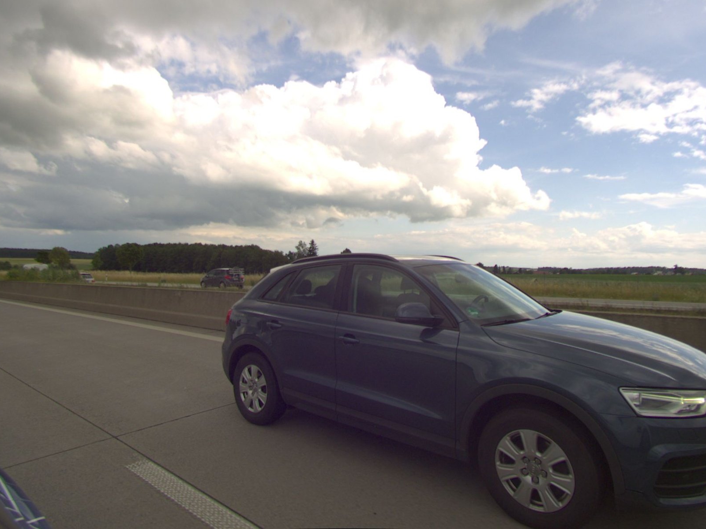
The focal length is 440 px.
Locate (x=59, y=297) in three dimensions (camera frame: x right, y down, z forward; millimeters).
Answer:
(-12431, 1339, 18206)

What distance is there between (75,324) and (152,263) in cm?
789

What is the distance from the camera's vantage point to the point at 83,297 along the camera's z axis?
16.4 metres

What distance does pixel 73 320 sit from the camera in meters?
13.1

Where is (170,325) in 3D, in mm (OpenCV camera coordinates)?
(-5058, 1599, 11880)

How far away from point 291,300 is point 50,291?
60.8 ft

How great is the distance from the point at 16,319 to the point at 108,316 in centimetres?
265

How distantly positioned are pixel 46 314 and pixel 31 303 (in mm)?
7183

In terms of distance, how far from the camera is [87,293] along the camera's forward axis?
1625 centimetres

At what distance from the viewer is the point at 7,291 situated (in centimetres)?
2389

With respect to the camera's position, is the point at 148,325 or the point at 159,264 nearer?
the point at 159,264

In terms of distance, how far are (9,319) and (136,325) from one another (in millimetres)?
5204

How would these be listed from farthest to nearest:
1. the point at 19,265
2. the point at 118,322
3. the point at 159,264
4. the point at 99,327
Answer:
1. the point at 19,265
2. the point at 118,322
3. the point at 99,327
4. the point at 159,264

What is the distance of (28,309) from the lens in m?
17.3

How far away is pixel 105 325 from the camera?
38.7ft

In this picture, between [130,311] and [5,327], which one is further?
[130,311]

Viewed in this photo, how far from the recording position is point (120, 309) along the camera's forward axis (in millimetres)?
14007

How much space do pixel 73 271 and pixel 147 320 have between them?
43.9 feet

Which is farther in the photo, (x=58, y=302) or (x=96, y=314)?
(x=58, y=302)

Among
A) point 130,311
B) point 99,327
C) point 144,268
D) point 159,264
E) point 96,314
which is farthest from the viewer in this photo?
point 96,314

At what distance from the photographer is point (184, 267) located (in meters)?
5.47

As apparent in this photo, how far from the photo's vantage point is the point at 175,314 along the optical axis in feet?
39.3

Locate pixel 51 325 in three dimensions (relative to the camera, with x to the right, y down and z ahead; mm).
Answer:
(-8357, 1628, 11929)
